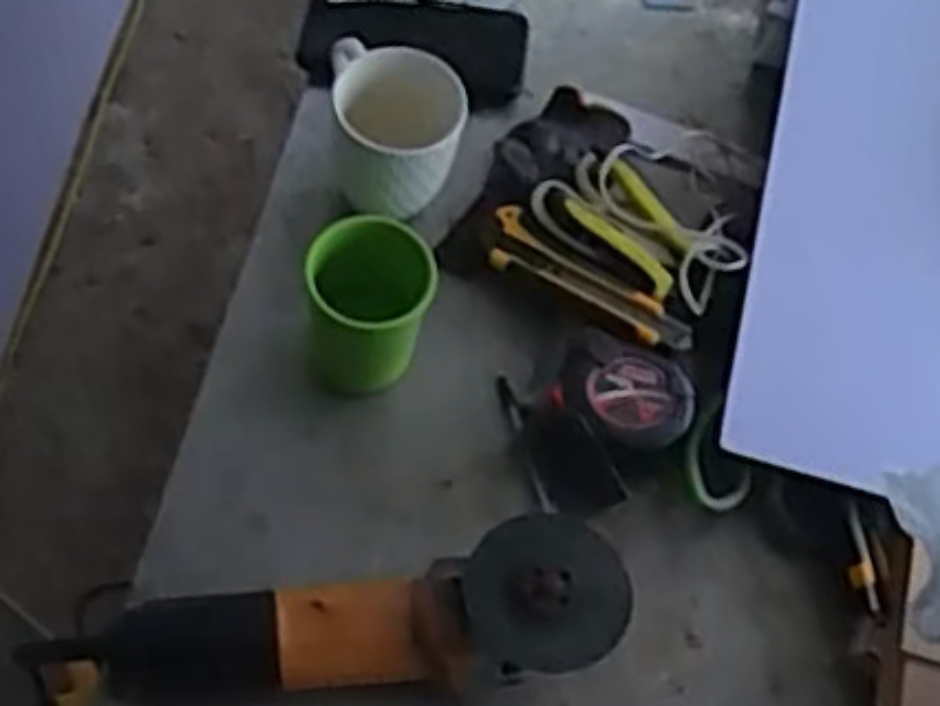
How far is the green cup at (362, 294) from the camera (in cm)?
78.7
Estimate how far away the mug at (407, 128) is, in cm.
83.1
